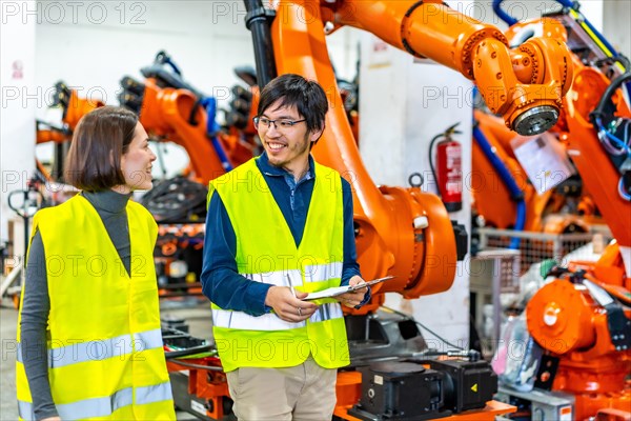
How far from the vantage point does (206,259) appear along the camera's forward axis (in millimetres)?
2613

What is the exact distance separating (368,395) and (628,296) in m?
1.73

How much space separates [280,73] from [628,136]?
6.22 ft

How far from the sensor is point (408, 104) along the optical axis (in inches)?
203

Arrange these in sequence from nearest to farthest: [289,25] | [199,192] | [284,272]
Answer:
1. [284,272]
2. [289,25]
3. [199,192]

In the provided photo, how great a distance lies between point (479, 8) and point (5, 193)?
505 centimetres

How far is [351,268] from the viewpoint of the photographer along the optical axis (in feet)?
9.20

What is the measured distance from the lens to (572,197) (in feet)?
26.1

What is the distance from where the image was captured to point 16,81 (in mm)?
9102

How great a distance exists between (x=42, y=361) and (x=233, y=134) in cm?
734

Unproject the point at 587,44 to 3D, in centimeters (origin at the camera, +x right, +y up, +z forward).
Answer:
(152, 93, 493)

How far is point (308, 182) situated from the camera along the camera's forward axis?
2.71m

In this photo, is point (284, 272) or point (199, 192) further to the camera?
point (199, 192)

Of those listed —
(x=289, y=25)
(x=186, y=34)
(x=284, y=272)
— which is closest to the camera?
(x=284, y=272)

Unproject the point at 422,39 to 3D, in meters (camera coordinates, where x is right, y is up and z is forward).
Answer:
(0.43, 0.69, 3.57)

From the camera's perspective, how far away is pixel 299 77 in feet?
8.90

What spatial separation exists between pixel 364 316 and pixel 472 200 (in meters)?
3.46

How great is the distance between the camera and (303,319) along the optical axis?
250 cm

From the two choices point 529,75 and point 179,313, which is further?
point 179,313

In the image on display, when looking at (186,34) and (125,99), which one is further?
(186,34)

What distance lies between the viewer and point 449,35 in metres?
3.44

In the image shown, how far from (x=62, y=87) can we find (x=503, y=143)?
15.3 ft

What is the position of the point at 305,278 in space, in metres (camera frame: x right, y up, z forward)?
(-0.03, -0.20, 2.64)
